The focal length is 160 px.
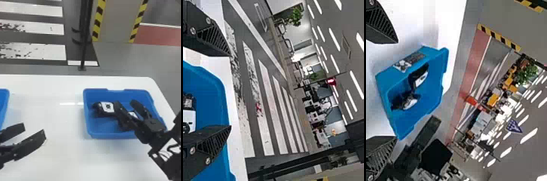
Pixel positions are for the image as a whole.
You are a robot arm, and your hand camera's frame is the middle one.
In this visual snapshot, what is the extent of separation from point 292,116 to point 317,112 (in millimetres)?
3640

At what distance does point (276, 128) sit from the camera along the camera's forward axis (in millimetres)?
3449

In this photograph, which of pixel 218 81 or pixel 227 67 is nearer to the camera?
pixel 218 81

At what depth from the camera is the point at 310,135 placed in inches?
272.00

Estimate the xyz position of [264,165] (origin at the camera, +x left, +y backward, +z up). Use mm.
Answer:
(120, -2341, -1067)

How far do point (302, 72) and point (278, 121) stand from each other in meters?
4.419

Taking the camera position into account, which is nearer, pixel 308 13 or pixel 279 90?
pixel 279 90

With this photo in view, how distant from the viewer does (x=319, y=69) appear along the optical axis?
24.465 feet

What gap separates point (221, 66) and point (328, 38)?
7.001 meters

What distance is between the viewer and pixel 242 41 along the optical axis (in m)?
3.357

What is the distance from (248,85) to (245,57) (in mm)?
645

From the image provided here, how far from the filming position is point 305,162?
4.594 ft

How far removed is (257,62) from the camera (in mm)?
3876

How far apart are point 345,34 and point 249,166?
5171 mm

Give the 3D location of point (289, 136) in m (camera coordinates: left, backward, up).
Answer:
(-0.423, -4.216, -1.179)

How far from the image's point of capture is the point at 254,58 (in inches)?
146.23

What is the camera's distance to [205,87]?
1.206 ft

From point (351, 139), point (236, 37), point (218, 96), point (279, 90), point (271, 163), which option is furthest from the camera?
point (279, 90)

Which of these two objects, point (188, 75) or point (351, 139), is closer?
point (188, 75)

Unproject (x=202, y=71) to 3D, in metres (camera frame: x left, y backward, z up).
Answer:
(0.144, -0.344, 0.038)

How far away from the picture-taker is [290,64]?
25.310 ft

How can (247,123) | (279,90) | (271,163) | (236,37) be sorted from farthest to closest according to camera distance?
(279,90)
(236,37)
(271,163)
(247,123)

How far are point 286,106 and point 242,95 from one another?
9.289ft
